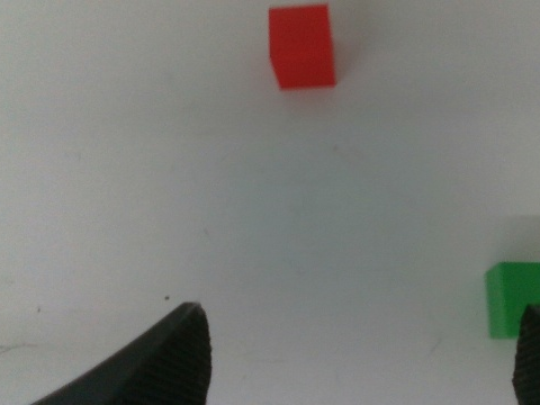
**In image coordinates where x increases rightward, what sign, negative or positive, does the horizontal displacement from the red cube at <299, 29> to the green cube at <522, 282> have?**
positive

**If the green cube at <522, 282> is to end up where the red cube at <299, 29> is now, must it go right or left in the camera view?**
left

**If you pan a magnifier upward starting at the photo's bottom edge, which of the green cube at <522, 282> or the red cube at <299, 29> does it pass over first?**
the green cube

